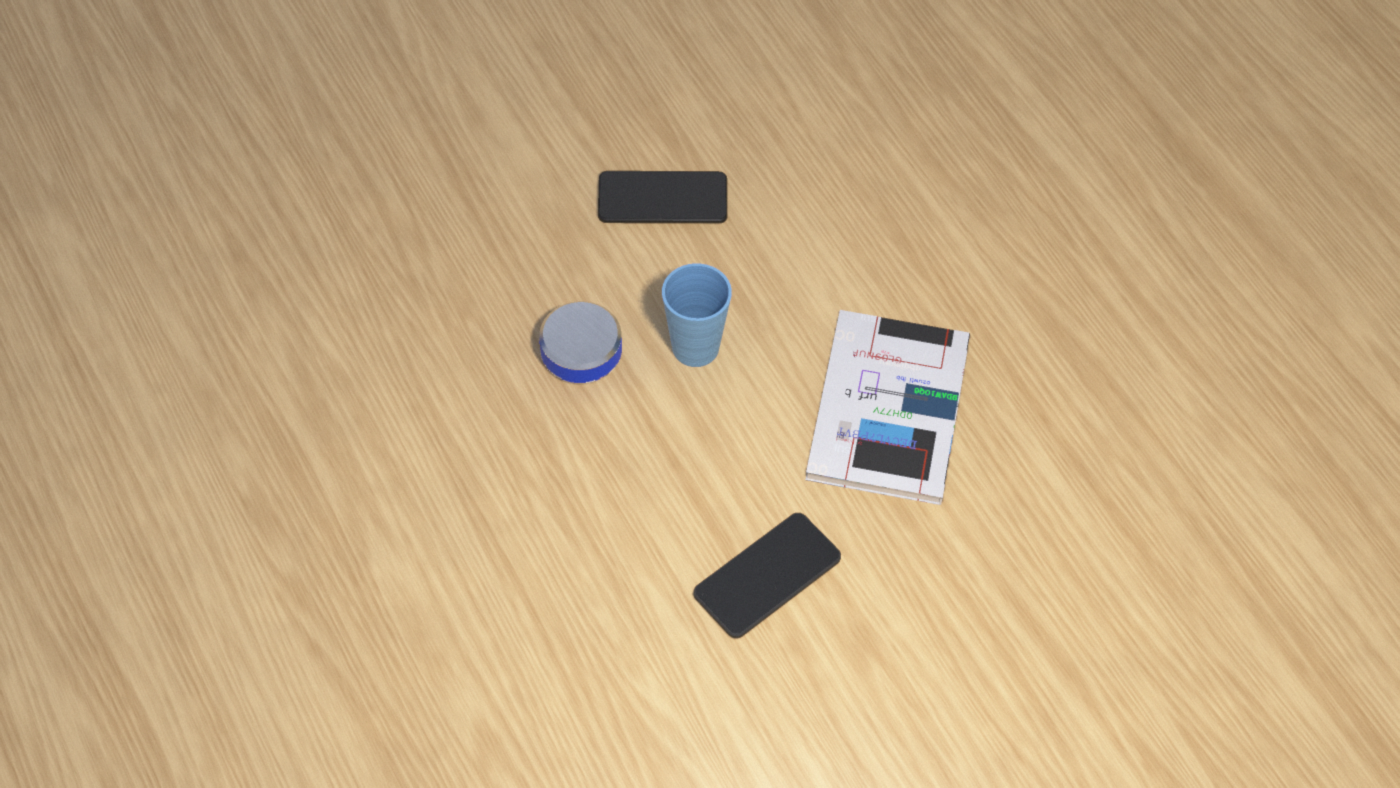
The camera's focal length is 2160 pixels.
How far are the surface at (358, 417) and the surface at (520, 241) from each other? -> About 0.27 m
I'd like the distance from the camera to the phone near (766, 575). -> About 2.11 m
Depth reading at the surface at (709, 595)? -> About 2.10 m
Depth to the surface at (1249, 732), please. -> About 2.04 m
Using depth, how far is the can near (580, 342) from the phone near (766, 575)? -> About 0.32 m
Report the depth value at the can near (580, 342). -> About 2.22 m
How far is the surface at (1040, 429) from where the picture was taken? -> About 2.21 m
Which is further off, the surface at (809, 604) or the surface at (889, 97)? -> The surface at (889, 97)
